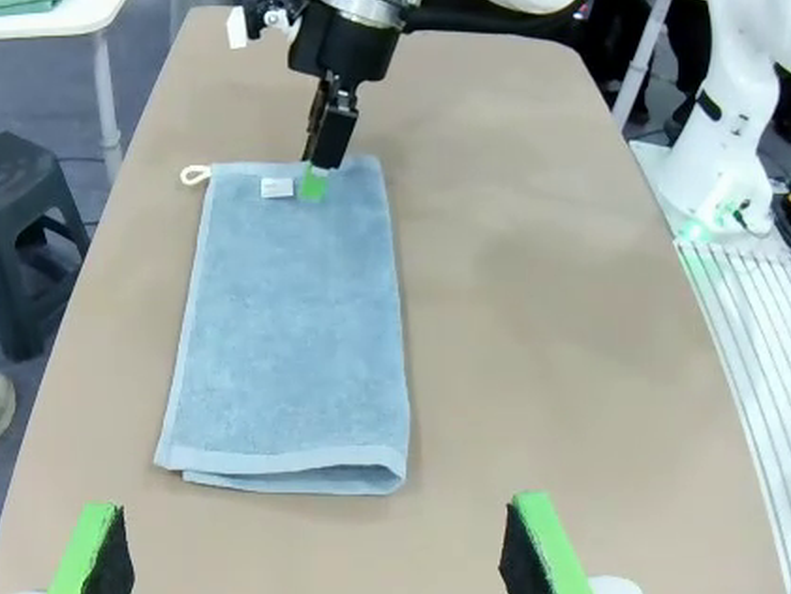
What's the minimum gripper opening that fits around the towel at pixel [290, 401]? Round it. 0.18 m
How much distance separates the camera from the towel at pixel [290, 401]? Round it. 0.51 m
